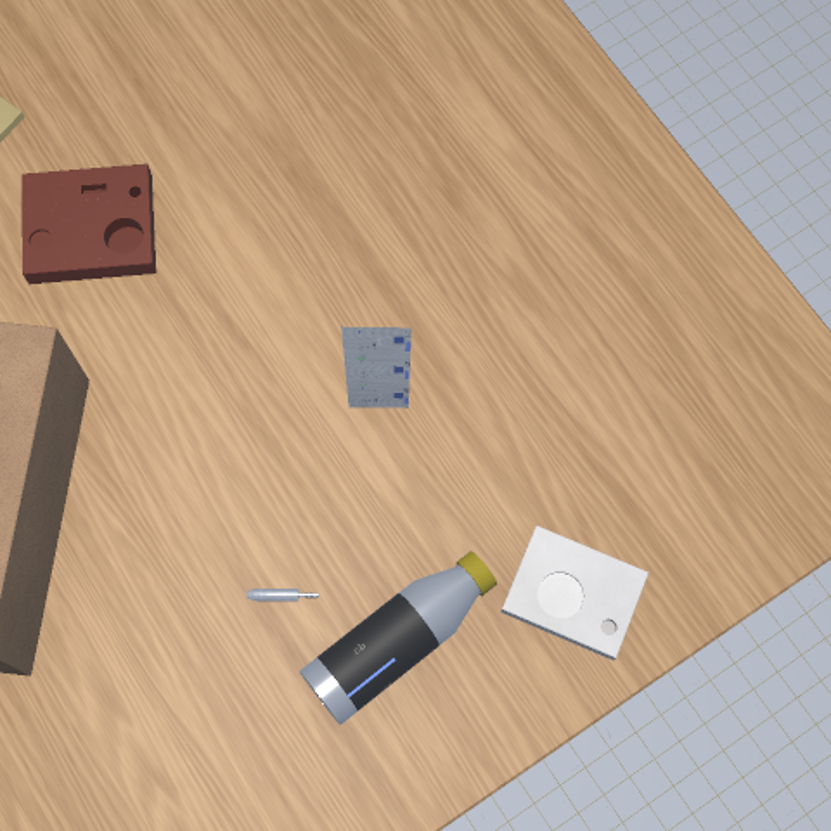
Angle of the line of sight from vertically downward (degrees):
18 deg
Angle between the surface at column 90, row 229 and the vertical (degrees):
90 deg
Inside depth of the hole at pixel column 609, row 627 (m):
0.006 m
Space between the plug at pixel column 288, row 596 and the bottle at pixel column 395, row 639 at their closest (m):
0.039 m
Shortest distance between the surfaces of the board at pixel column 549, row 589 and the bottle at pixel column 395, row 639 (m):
0.012 m
